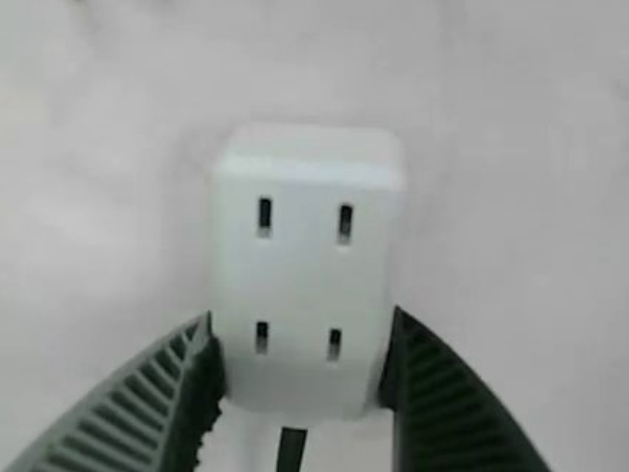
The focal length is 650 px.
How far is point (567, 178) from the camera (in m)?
0.12
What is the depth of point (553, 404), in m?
0.15
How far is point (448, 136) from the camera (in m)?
0.12
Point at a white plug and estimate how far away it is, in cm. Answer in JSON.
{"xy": [307, 196], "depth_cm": 9.6}
